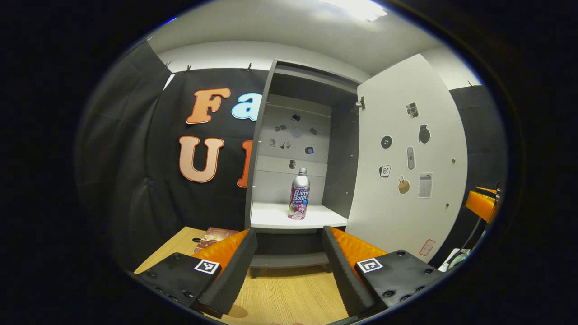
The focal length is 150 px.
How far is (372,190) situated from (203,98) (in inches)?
44.75

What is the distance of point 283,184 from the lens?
71.5 cm

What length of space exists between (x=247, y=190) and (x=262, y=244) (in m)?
0.430

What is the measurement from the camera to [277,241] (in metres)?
0.675

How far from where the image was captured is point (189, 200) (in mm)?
781

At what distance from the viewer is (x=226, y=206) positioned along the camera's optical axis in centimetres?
85.1

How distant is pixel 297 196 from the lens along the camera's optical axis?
47.6 cm

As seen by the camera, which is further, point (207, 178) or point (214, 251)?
point (207, 178)

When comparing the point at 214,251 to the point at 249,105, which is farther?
the point at 249,105

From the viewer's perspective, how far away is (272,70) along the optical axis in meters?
0.384

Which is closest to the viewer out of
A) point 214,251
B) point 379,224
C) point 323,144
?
point 214,251

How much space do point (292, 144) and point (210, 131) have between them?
1.814ft

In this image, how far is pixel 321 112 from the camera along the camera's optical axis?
0.743 m

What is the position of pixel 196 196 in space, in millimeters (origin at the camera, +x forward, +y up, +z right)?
(796, -235, -630)

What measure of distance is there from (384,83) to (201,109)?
3.391 ft

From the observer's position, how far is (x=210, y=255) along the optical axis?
79mm

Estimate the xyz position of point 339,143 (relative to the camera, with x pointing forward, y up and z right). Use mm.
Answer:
(638, 114, 218)
